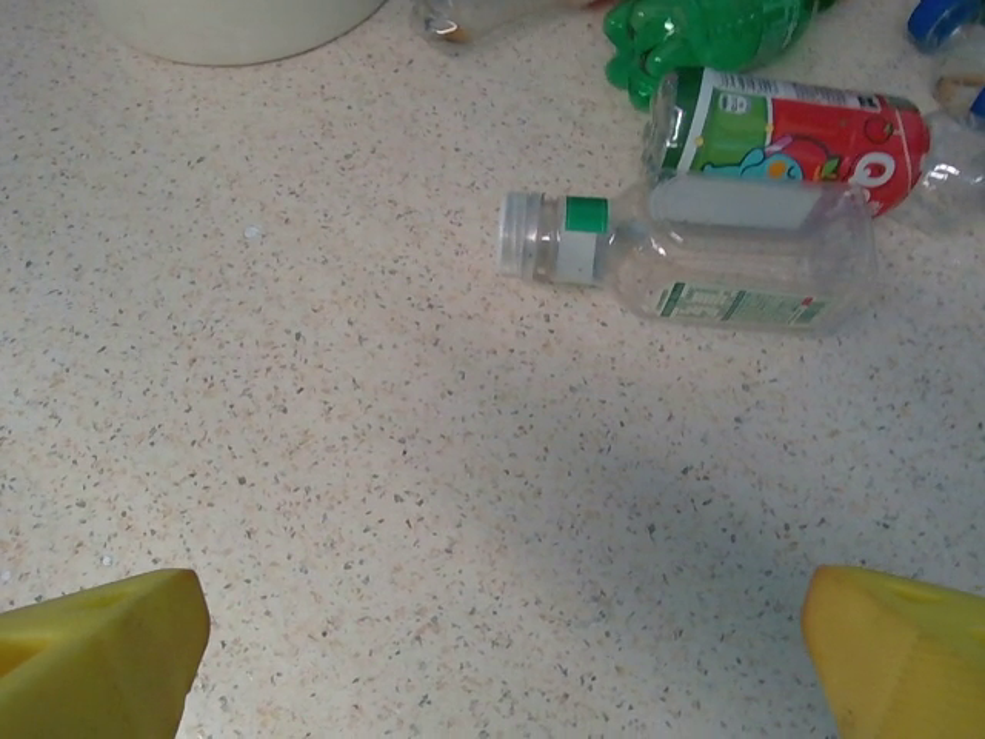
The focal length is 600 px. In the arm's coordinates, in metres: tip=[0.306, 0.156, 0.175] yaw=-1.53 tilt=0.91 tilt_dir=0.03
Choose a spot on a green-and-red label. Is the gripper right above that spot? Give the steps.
Green-and-red label: pixel (754, 127)
Where the gripper would land: (495, 642)
Offset right in the picture ≈ 0.120 m
Offset up in the picture ≈ 0.213 m
Picture right, in the arm's axes = (cos(yaw), sin(yaw)) = (cos(-1.53), sin(-1.53)) = (0.041, -0.999)
Picture up, in the arm's axes = (-sin(yaw), cos(yaw)) = (0.999, 0.041)
Move = offset right × picture right + offset up × picture up = 0.120 × (0.041, -0.999) + 0.213 × (0.999, 0.041) = (0.218, -0.111) m
New position = tip + move = (0.306, 0.156) + (0.218, -0.111) = (0.524, 0.045) m
Distance to move = √(0.218² + (-0.111)²) = 0.245 m
Lined up (within 0.02 m)? 0.245 ≥ 0.02, so no
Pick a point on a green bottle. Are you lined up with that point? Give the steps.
Green bottle: pixel (657, 37)
Where the gripper would land: (495, 642)
Offset right in the picture ≈ 0.087 m
Offset up in the picture ≈ 0.291 m
Picture right, in the arm's axes = (cos(yaw), sin(yaw)) = (cos(-1.53), sin(-1.53)) = (0.041, -0.999)
Picture up, in the arm's axes = (-sin(yaw), cos(yaw)) = (0.999, 0.041)
Move = offset right × picture right + offset up × picture up = 0.087 × (0.041, -0.999) + 0.291 × (0.999, 0.041) = (0.294, -0.075) m
New position = tip + move = (0.306, 0.156) + (0.294, -0.075) = (0.600, 0.081) m
Distance to move = √(0.294² + (-0.075)²) = 0.303 m
Lined up (within 0.02 m)? 0.303 ≥ 0.02, so no
